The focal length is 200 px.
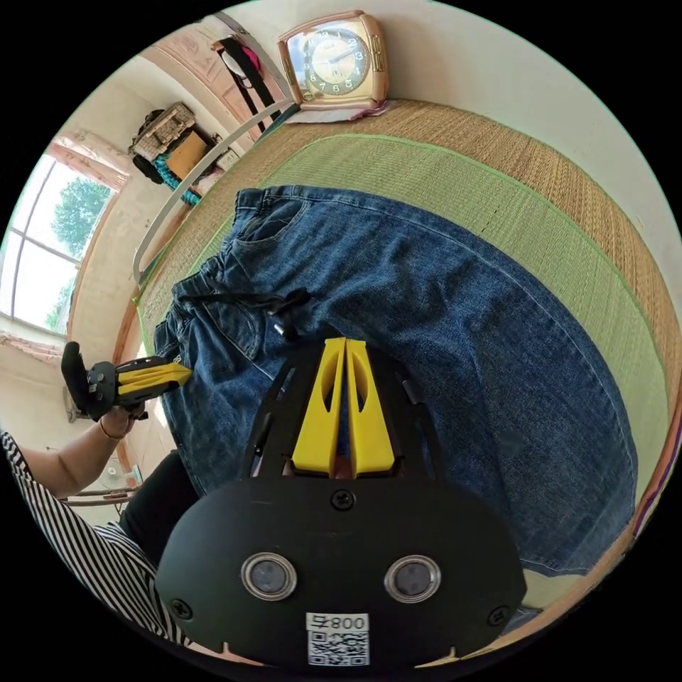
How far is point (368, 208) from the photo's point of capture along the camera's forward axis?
0.233m

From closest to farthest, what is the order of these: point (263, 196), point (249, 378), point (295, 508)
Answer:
point (295, 508) < point (249, 378) < point (263, 196)

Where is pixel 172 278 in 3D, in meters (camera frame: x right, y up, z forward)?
(-0.456, 0.184, 0.397)

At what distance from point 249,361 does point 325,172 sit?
1.164ft

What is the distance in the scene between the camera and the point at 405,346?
190 millimetres

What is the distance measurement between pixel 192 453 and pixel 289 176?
0.557 metres

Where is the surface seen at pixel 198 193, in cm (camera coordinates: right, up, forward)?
(-135.1, 143.2, 122.8)

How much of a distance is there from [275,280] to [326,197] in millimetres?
155

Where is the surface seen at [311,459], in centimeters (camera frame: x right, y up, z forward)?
(-1.1, -3.8, 6.1)

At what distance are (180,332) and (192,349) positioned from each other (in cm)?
5.2

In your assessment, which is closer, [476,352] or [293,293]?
[476,352]

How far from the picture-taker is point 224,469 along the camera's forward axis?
0.755 ft

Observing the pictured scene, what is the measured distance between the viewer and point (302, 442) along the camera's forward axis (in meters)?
0.065

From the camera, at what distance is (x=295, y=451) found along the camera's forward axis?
62 millimetres

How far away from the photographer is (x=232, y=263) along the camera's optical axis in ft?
0.878

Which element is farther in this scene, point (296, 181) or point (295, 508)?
point (296, 181)

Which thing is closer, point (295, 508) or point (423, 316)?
point (295, 508)

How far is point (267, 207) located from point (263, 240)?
0.087 metres

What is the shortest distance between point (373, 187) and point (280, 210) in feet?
0.512

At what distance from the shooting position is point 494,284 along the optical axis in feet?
0.564

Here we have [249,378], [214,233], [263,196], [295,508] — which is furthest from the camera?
[214,233]

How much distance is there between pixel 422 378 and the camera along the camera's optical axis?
18.3 centimetres

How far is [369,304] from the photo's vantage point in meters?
0.201
